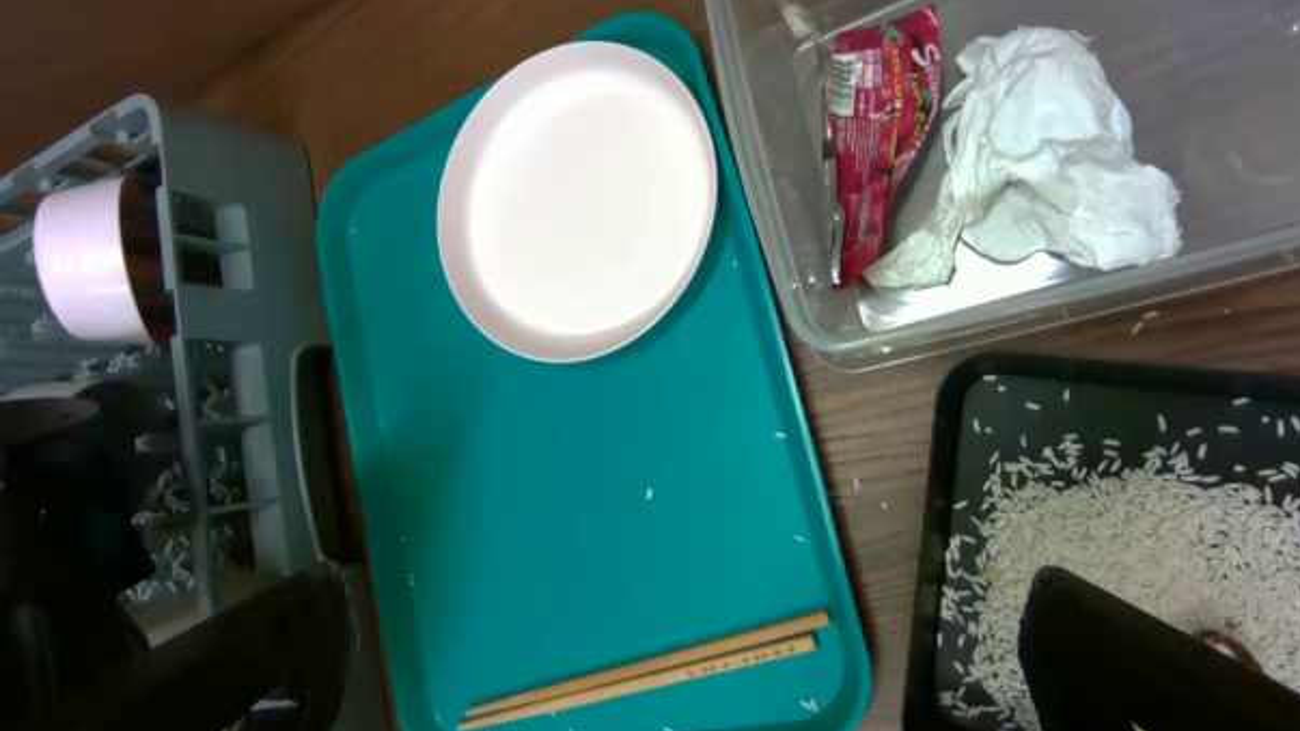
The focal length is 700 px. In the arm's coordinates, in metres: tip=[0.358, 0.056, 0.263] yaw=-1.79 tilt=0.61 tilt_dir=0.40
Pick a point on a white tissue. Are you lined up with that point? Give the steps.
White tissue: at (1046, 190)
Going straight down, the gripper lands at: (891, 446)
Gap right in the picture ~ 0.069 m
Gap up in the picture ~ 0.113 m
Picture right, in the arm's axes = (cos(yaw), sin(yaw)) = (cos(-1.79), sin(-1.79)) = (-0.217, -0.976)
Picture up, in the arm's axes = (-sin(yaw), cos(yaw)) = (0.976, -0.217)
Move = gap right * picture right + gap up * picture up = 0.069 * (-0.217, -0.976) + 0.113 * (0.976, -0.217) = (0.095, -0.092) m
New position = tip + move = (0.358, 0.056) + (0.095, -0.092) = (0.453, -0.036) m
Length of the move = sqrt(0.095**2 + (-0.092)**2) = 0.132 m
Lined up (within 0.02 m)? 0.132 >= 0.02, so no
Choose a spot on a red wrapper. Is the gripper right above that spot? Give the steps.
Red wrapper: at (884, 67)
Going straight down, the gripper lands at: (891, 446)
Gap right in the picture ~ 0.001 m
Gap up in the picture ~ 0.185 m
Picture right, in the arm's axes = (cos(yaw), sin(yaw)) = (cos(-1.79), sin(-1.79)) = (-0.217, -0.976)
Picture up, in the arm's axes = (-sin(yaw), cos(yaw)) = (0.976, -0.217)
Move = gap right * picture right + gap up * picture up = 0.001 * (-0.217, -0.976) + 0.185 * (0.976, -0.217) = (0.180, -0.041) m
New position = tip + move = (0.358, 0.056) + (0.180, -0.041) = (0.538, 0.015) m
Length of the move = sqrt(0.180**2 + (-0.041)**2) = 0.185 m
Lined up (within 0.02 m)? 0.185 >= 0.02, so no
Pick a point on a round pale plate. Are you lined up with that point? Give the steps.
Round pale plate: at (583, 175)
Going straight down, the gripper lands at: (891, 446)
Gap right in the picture ~ -0.176 m
Gap up in the picture ~ 0.155 m
Picture right, in the arm's axes = (cos(yaw), sin(yaw)) = (cos(-1.79), sin(-1.79)) = (-0.217, -0.976)
Picture up, in the arm's axes = (-sin(yaw), cos(yaw)) = (0.976, -0.217)
Move = gap right * picture right + gap up * picture up = -0.176 * (-0.217, -0.976) + 0.155 * (0.976, -0.217) = (0.189, 0.138) m
New position = tip + move = (0.358, 0.056) + (0.189, 0.138) = (0.547, 0.194) m
Length of the move = sqrt(0.189**2 + 0.138**2) = 0.234 m
Lined up (within 0.02 m)? 0.234 >= 0.02, so no
